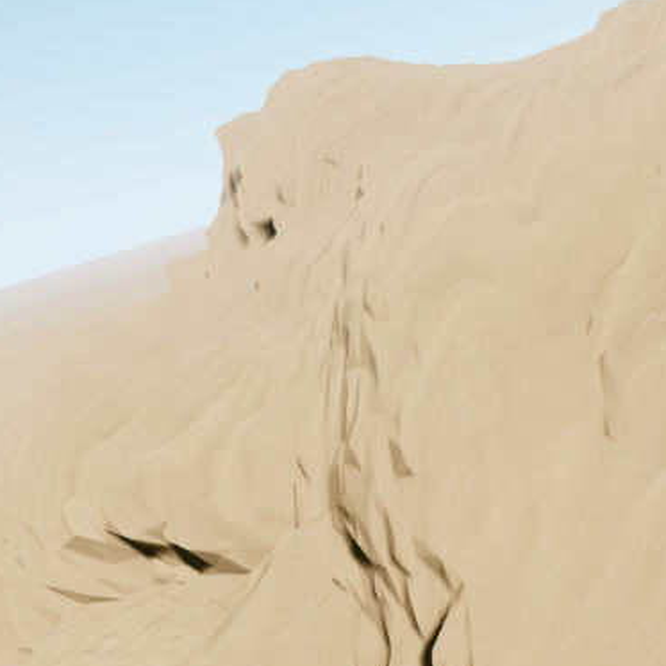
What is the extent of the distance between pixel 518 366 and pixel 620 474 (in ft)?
7.87

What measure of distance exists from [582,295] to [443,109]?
34.4 ft

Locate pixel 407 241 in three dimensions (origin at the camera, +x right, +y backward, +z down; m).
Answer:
(1.39, -10.57, -1.63)

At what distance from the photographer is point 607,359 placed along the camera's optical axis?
1015 centimetres

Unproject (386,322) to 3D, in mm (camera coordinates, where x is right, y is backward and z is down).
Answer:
(987, -10356, -163)

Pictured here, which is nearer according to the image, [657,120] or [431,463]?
[431,463]

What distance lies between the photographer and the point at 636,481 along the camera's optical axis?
28.6 feet

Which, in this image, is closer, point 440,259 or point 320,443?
point 440,259

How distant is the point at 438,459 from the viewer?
29.0ft

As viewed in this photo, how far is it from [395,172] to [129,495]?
9464 millimetres

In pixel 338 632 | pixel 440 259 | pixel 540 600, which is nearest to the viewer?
pixel 540 600

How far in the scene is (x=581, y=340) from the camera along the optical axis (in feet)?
35.9

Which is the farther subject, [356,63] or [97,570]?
[356,63]

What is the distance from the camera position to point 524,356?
1013cm

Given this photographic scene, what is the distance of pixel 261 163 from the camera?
2332cm

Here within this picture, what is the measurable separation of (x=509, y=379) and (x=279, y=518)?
700cm

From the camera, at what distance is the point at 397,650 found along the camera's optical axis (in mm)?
10146

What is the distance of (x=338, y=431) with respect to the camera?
11.9 metres

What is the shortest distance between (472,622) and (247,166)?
64.2ft

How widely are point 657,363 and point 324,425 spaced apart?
6.63 m

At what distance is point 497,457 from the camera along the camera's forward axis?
9.10 meters

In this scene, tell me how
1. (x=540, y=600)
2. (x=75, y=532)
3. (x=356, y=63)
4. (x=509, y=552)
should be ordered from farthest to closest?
1. (x=356, y=63)
2. (x=75, y=532)
3. (x=509, y=552)
4. (x=540, y=600)

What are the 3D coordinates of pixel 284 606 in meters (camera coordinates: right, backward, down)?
(-1.04, -12.09, 5.99)
